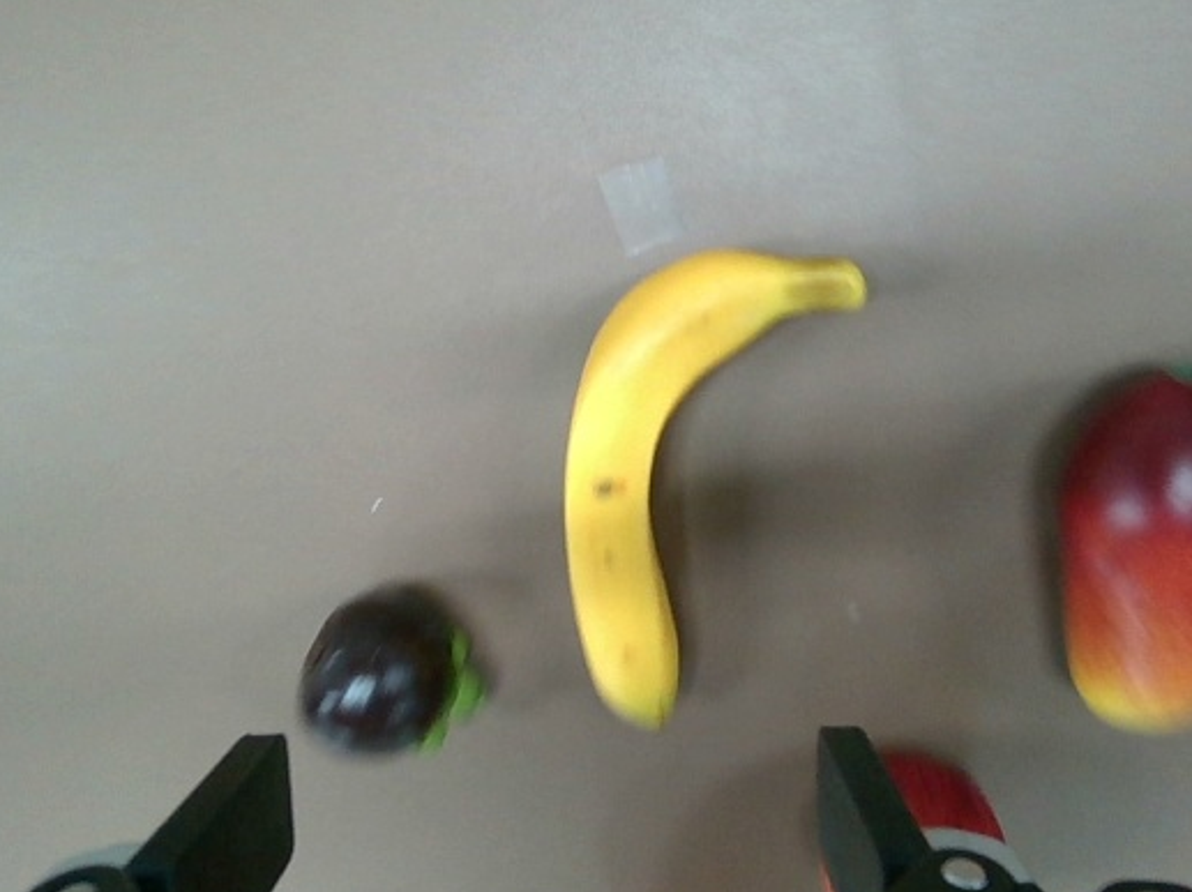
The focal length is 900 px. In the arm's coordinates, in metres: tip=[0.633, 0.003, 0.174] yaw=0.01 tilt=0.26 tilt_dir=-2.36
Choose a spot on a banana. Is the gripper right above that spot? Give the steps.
Banana: pixel (632, 475)
Going straight down, the gripper lands at: (679, 448)
Offset right in the image ≈ -0.012 m
Offset up in the image ≈ 0.001 m
Image right, in the arm's axes = (cos(yaw), sin(yaw)) = (cos(0.01), sin(0.01)) = (1.000, 0.010)
Image up, in the arm's axes = (-sin(yaw), cos(yaw)) = (-0.010, 1.000)
Move = offset right × image right + offset up × image up = -0.012 × (1.000, 0.010) + 0.001 × (-0.010, 1.000) = (-0.012, 0.001) m
New position = tip + move = (0.633, 0.003) + (-0.012, 0.001) = (0.621, 0.004) m
Distance to move = √((-0.012)² + 0.001²) = 0.012 m
Lined up (within 0.02 m)? 0.012 < 0.02, so yes
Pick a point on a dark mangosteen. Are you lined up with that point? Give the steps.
Dark mangosteen: pixel (386, 669)
Going straight down, the gripper lands at: (679, 448)
Offset right in the image ≈ -0.104 m
Offset up in the image ≈ -0.075 m
Image right, in the arm's axes = (cos(yaw), sin(yaw)) = (cos(0.01), sin(0.01)) = (1.000, 0.010)
Image up, in the arm's axes = (-sin(yaw), cos(yaw)) = (-0.010, 1.000)
Move = offset right × image right + offset up × image up = -0.104 × (1.000, 0.010) + (-0.075) × (-0.010, 1.000) = (-0.103, -0.076) m
New position = tip + move = (0.633, 0.003) + (-0.103, -0.076) = (0.530, -0.073) m
Distance to move = √((-0.103)² + (-0.076)²) = 0.128 m
Lined up (within 0.02 m)? 0.128 ≥ 0.02, so no
